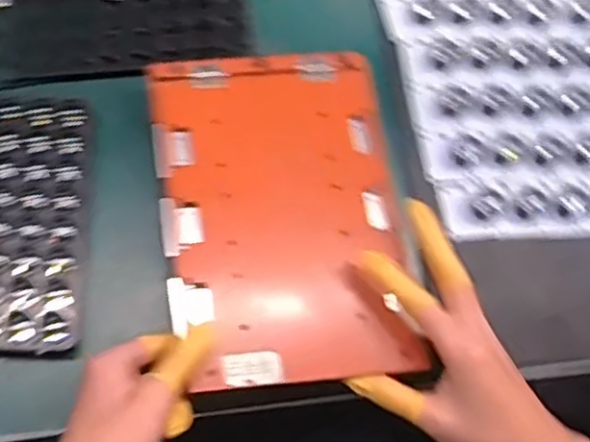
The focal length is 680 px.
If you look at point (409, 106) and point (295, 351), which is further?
point (409, 106)

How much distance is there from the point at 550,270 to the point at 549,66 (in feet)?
0.602

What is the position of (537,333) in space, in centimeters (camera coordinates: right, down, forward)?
(17.3, 8.4, 52.9)

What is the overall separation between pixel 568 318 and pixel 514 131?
15.3 cm

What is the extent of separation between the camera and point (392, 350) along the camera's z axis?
0.469m

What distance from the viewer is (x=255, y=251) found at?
1.565 feet

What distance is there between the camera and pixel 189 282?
18.24 inches

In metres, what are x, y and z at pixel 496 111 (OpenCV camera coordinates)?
(0.157, -0.087, 0.584)

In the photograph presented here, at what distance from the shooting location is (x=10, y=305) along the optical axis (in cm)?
45.0

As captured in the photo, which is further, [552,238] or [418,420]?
[552,238]

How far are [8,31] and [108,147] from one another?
0.460ft

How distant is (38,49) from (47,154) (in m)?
0.104

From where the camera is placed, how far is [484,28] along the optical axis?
2.032ft

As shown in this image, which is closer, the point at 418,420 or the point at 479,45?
the point at 418,420

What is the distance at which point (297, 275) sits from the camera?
476 millimetres

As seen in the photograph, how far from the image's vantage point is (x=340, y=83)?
0.536 metres

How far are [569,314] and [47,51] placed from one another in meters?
0.457

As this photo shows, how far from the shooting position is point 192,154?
49.5cm

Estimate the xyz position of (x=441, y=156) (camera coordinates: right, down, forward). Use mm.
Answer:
(112, -51, 570)

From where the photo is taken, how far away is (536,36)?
24.54 inches

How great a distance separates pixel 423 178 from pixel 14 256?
1.041 feet
